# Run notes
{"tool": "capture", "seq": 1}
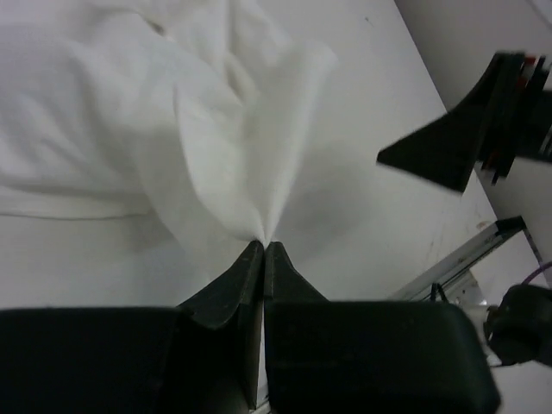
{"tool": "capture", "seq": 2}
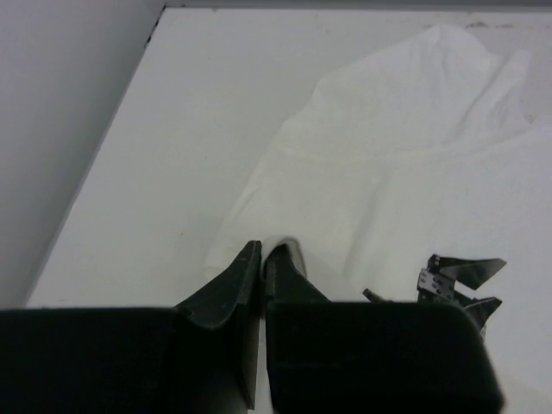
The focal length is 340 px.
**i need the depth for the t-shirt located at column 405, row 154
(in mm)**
314 millimetres

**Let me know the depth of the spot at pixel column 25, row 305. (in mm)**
422 millimetres

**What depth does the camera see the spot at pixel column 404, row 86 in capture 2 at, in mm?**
334 millimetres

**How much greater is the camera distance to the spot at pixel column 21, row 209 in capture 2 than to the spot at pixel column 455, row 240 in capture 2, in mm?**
211 millimetres

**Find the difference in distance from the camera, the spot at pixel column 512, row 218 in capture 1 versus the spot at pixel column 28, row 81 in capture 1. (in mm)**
328 millimetres

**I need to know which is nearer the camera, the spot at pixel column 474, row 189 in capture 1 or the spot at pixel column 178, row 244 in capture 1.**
The spot at pixel column 178, row 244 in capture 1

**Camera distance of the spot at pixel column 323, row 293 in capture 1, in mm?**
418 millimetres

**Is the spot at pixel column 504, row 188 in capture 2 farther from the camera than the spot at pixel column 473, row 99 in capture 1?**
Yes

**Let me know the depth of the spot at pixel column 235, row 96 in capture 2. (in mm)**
400 millimetres

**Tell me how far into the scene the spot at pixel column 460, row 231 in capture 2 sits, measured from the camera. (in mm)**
282 millimetres

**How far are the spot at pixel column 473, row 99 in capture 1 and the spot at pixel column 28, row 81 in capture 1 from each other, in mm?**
377 millimetres

